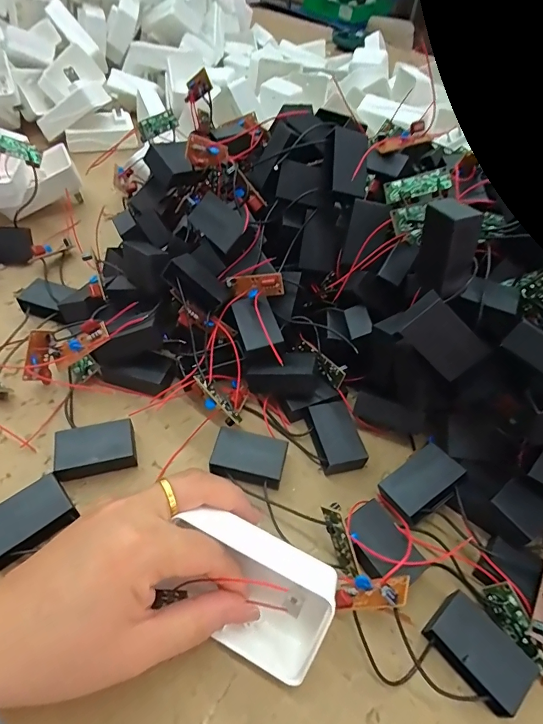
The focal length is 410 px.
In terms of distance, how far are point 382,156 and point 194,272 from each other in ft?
0.581

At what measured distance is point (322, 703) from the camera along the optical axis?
0.668 ft

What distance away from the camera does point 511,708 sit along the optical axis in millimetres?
194

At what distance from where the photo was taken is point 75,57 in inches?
22.38

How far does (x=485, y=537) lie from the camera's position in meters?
0.259

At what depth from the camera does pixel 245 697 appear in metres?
0.203

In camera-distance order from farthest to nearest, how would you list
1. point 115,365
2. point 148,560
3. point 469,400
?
point 115,365
point 469,400
point 148,560

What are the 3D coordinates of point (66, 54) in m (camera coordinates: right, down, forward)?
(-0.283, -0.425, 0.563)

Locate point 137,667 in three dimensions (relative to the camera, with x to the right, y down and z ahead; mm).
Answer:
(-57, 131, 175)

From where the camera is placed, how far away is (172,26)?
60.6cm

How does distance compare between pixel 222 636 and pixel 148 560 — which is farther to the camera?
pixel 222 636

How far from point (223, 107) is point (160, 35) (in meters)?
0.255

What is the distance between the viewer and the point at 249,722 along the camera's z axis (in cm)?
19.7

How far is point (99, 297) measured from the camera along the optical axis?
1.054 feet

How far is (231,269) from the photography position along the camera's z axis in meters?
0.318

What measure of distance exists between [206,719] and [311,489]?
129 millimetres

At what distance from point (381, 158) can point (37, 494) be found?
1.116 ft

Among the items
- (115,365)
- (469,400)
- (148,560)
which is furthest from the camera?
(115,365)

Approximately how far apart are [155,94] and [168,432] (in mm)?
510

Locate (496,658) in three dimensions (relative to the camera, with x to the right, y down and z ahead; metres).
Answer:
(0.114, 0.150, 0.207)

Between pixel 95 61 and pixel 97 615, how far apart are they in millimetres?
723

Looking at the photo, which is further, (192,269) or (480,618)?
(192,269)

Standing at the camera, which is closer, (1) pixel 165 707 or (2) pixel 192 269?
(1) pixel 165 707
